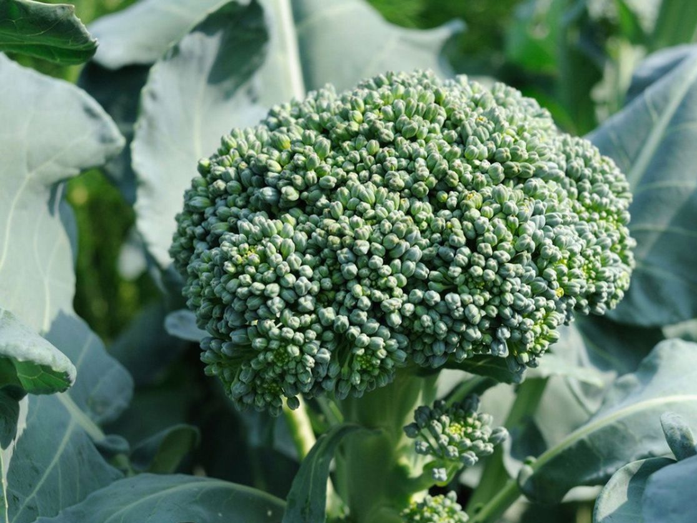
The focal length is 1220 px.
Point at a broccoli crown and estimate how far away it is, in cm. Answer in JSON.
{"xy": [394, 239], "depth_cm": 33.2}
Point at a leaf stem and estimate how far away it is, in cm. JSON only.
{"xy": [489, 515], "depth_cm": 39.6}
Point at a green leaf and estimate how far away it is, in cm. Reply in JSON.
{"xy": [640, 417], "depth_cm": 38.3}
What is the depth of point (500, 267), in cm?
33.3
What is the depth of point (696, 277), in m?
0.44
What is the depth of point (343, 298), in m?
0.33
